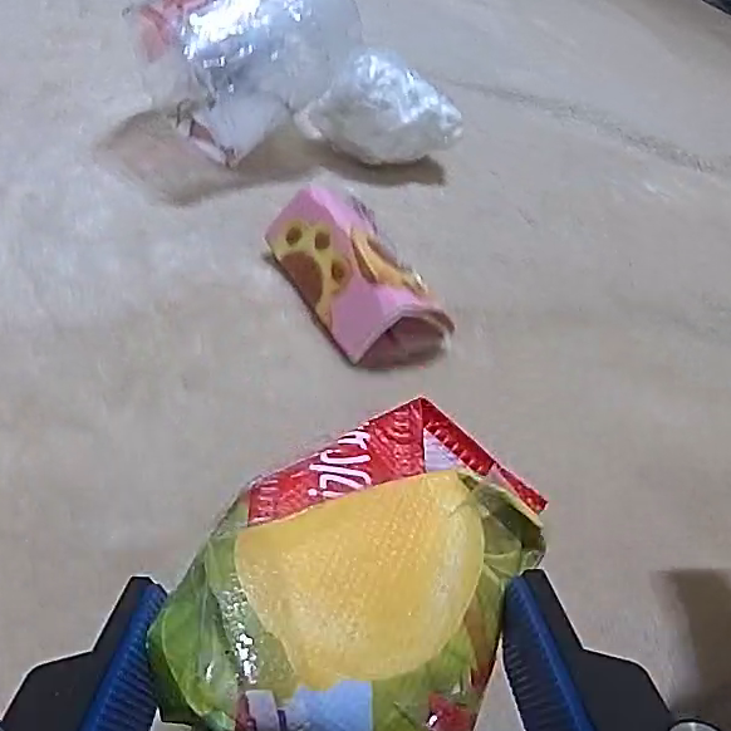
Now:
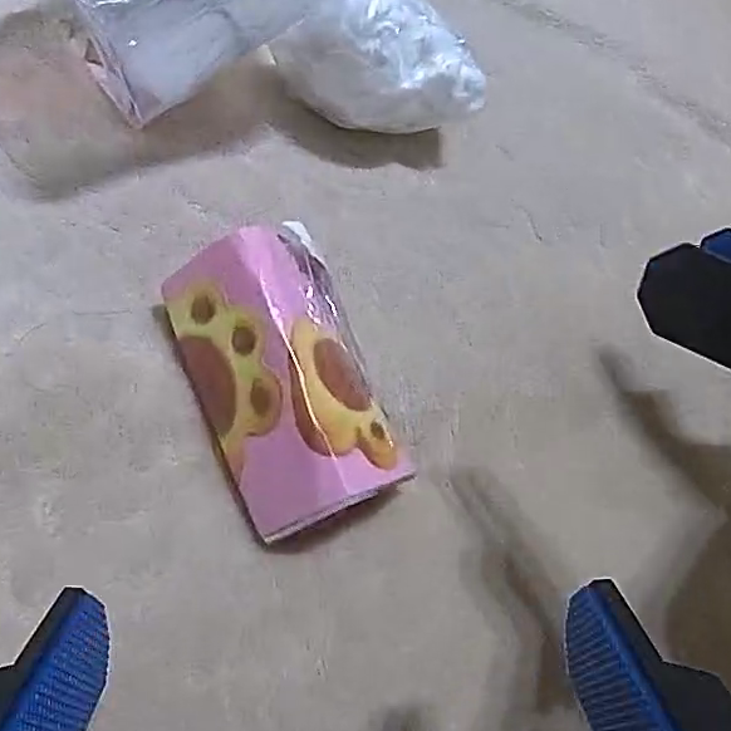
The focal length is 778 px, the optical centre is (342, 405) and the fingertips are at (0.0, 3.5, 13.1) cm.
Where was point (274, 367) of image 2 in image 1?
[343, 250]
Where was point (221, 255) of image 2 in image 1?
[300, 201]
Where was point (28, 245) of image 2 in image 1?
[173, 226]
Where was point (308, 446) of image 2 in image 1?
[371, 285]
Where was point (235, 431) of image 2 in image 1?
[324, 298]
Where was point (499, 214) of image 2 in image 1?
[496, 208]
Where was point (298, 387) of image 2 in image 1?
[360, 256]
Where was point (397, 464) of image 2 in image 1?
[434, 305]
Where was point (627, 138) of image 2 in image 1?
[594, 165]
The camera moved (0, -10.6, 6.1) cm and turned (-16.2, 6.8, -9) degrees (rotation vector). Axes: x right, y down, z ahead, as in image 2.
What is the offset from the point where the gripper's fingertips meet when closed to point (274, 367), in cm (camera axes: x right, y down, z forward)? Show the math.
In image 1: (343, 250)
Lens distortion: small
With the camera's turn undone = (343, 250) rotated by (16.2, -6.8, 9) degrees = (291, -6)
Shift in y = -6 - 367 = -373 px
Pixels from centre = -6 - 405 = -411 px
Depth = (focal length * move down - pixels from centre * move ahead) / shift = (778 * (-10.6) - (-411) * 6.1) / (-373) = (-8246.8 - (-2507.1)) / (-373) = -5739.7 / (-373) = 15.4 cm
Right of the camera = (x - centre x) * depth / focal length = (274 - 342) * 15.4 / 778 = -1.3 cm
Down from the camera = (y - centre y) * depth / focal length = (367 - 405) * 15.4 / 778 = -0.8 cm
Offset = (right, down, depth) - fingertips = (-1.3, -0.8, 15.4) - (0.0, 3.5, 13.1) = (-1.3, -4.3, 2.3) cm
Between the fingers? no
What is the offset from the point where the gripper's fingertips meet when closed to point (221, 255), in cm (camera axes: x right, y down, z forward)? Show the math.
In image 1: (300, 201)
Lens distortion: small
With the camera's turn undone = (300, 201) rotated by (16.2, -6.8, 9) degrees = (251, -77)
Shift in y = -77 - 255 = -332 px
Pixels from centre = -77 - 405 = -482 px
Depth = (focal length * move down - pixels from centre * move ahead) / shift = (778 * (-10.6) - (-482) * 6.1) / (-332) = (-8246.8 - (-2940.2)) / (-332) = -5306.6 / (-332) = 16.0 cm
Right of the camera = (x - centre x) * depth / focal length = (221 - 342) * 16.0 / 778 = -2.5 cm
Down from the camera = (y - centre y) * depth / focal length = (255 - 405) * 16.0 / 778 = -3.1 cm
Offset = (right, down, depth) - fingertips = (-2.5, -3.1, 16.0) - (0.0, 3.5, 13.1) = (-2.5, -6.6, 2.9) cm
Between the fingers? no
